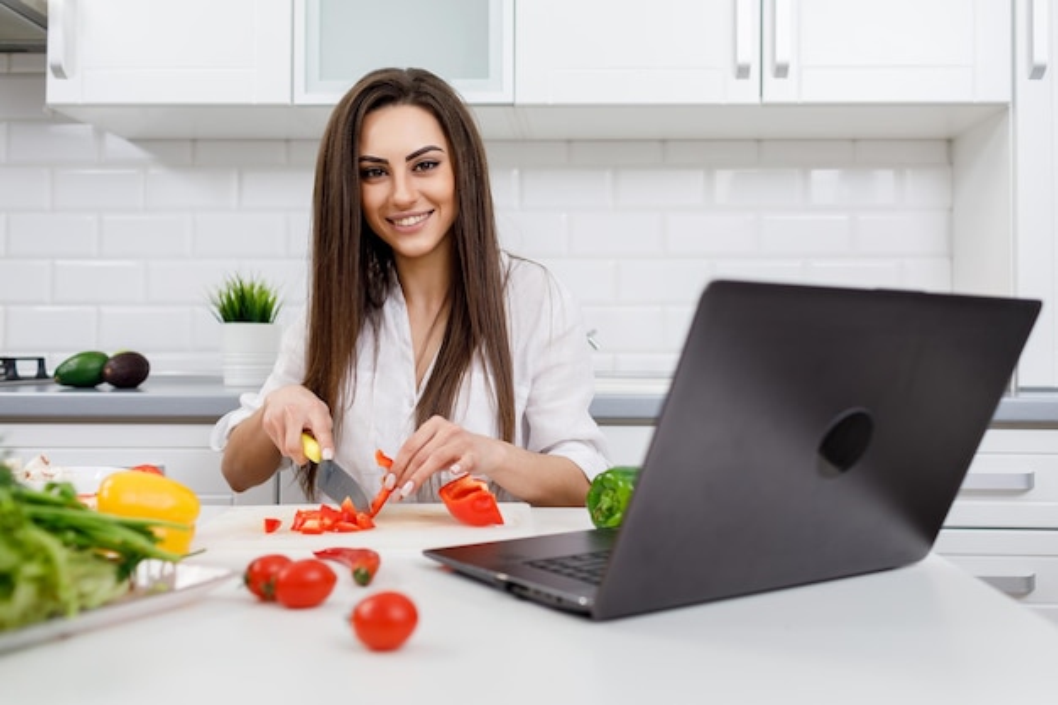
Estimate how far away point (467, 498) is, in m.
1.16
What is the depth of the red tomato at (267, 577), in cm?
78.6
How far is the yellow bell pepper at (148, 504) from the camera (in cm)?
94.0
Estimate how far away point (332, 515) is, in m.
1.12
